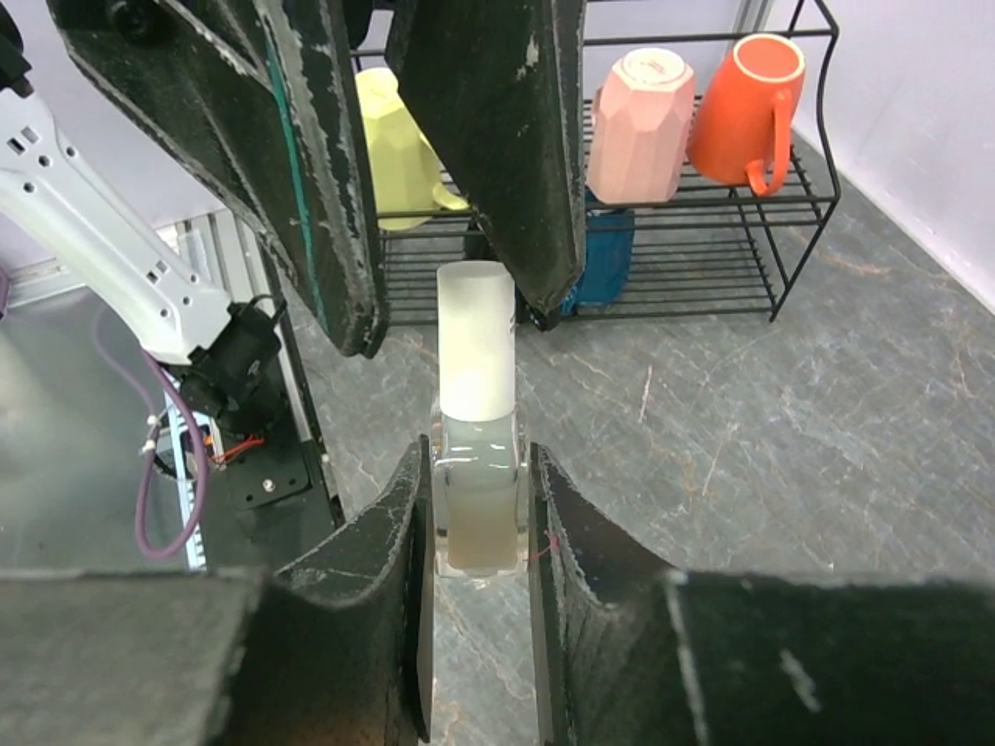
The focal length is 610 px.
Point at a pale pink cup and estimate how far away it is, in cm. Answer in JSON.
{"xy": [644, 104], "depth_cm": 46.6}
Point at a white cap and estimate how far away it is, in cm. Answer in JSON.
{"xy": [474, 288], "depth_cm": 11.4}
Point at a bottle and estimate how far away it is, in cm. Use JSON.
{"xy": [478, 428], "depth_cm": 12.4}
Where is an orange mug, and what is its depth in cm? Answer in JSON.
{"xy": [740, 131], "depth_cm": 51.1}
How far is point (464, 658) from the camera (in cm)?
48.0
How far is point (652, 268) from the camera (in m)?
0.688
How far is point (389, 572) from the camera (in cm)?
8.0
